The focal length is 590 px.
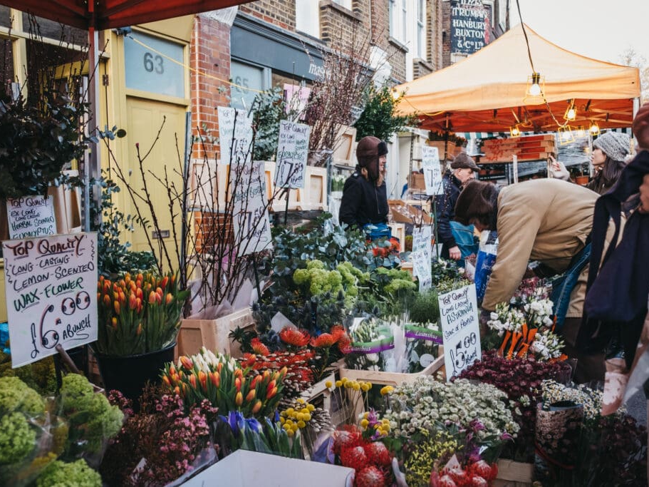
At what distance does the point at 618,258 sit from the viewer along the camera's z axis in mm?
1601

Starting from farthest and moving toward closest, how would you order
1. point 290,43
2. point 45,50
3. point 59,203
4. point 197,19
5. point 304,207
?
point 290,43 > point 197,19 > point 304,207 > point 45,50 > point 59,203

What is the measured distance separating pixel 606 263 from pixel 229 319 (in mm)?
1694

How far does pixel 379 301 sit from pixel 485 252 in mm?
1234

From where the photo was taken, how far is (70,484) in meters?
1.23

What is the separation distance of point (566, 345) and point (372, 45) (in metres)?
9.14

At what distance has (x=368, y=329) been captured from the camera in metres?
2.65

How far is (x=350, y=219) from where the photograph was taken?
5.01m

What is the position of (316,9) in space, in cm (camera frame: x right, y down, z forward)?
(-13, -385, 982)

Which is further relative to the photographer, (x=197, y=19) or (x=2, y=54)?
(x=197, y=19)

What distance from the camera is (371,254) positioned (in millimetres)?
3971

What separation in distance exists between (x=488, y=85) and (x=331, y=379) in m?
5.87

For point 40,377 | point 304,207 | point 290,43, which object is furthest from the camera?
point 290,43

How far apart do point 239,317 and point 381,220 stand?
8.64ft

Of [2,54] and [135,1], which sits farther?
[2,54]

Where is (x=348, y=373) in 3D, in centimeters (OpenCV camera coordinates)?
(10, 56, 258)

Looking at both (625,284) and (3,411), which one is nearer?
(3,411)

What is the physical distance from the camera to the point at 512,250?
9.92 ft

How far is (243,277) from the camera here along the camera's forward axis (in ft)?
10.2

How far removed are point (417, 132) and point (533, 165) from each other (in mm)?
4139

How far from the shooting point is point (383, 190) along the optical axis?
17.1ft

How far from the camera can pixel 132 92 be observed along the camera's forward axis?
20.4 ft

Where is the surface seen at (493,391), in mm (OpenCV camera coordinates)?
(580, 506, 2035)
